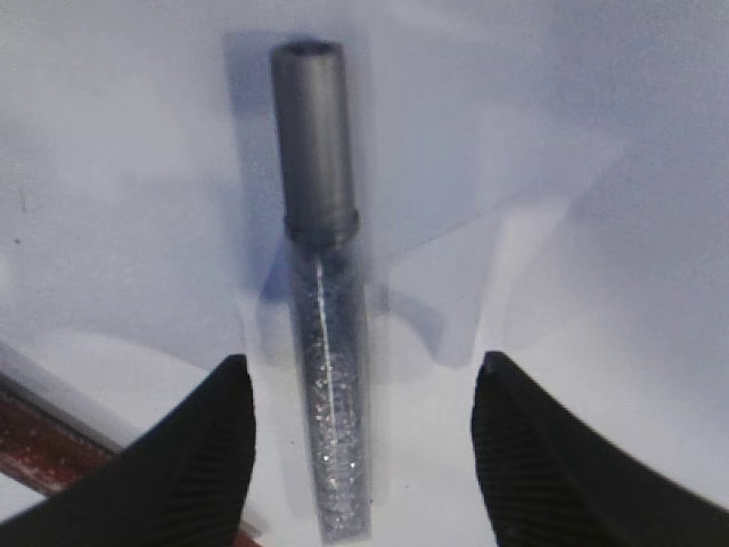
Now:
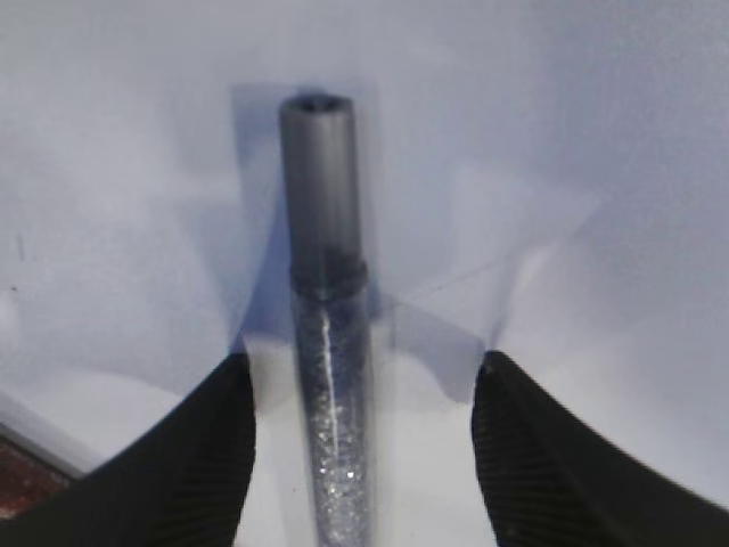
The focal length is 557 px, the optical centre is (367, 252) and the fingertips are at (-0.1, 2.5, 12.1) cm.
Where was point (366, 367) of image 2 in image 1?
[359, 315]
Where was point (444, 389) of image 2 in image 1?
[440, 350]
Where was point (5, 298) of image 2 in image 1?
[4, 251]
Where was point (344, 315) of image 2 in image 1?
[337, 261]
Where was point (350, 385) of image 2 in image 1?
[343, 332]
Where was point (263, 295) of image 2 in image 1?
[259, 244]
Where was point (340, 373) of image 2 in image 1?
[333, 319]
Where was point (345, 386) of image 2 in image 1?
[339, 333]
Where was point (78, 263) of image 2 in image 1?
[77, 215]
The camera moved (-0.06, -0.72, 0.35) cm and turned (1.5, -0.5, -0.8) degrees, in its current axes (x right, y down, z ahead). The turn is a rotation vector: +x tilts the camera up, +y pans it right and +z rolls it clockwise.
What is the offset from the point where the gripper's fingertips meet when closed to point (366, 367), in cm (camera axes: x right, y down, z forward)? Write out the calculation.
Match in image 1: (359, 315)
Lens distortion: small
With the camera's turn undone = (359, 315) rotated by (-1.5, 0.5, 0.8) degrees = (363, 330)
Parallax in y = 330 − 367 = -37 px
Pixels from centre = 330 − 252 = 78 px
Depth = (focal length × move down − pixels from centre × move ahead) / parallax = (557 × (-0.72) − 78 × 0.35) / (-37) = (-401.04 − 27.3) / (-37) = -428.34 / (-37) = 11.6 cm
Right of the camera = (x − centre x) × depth / focal length = (366 − 367) × 11.6 / 557 = 0.0 cm
Down from the camera = (y − centre y) × depth / focal length = (367 − 252) × 11.6 / 557 = 2.4 cm
From the fingertips = (right, down, depth) − fingertips = (0.0, 2.4, 11.6) − (-0.1, 2.5, 12.1) = (0.1, -0.1, -0.5) cm
Between the fingers? yes
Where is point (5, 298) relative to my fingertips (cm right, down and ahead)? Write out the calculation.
Match in image 1: (4, 251)
Lens distortion: small
With the camera's turn undone = (4, 251) rotated by (-1.5, 0.5, 0.8) degrees = (11, 261)
Parallax in y = 261 − 298 = -37 px
Pixels from centre = 261 − 252 = 9 px
Depth = (focal length × move down − pixels from centre × move ahead) / parallax = (557 × (-0.72) − 9 × 0.35) / (-37) = (-401.04 − 3.15) / (-37) = -404.19 / (-37) = 10.9 cm
Right of the camera = (x − centre x) × depth / focal length = (5 − 367) × 10.9 / 557 = -7.1 cm
Down from the camera = (y − centre y) × depth / focal length = (298 − 252) × 10.9 / 557 = 0.9 cm
From the fingertips = (right, down, depth) − fingertips = (-7.1, 0.9, 10.9) − (-0.1, 2.5, 12.1) = (-7.0, -1.6, -1.2) cm
Between the fingers? no
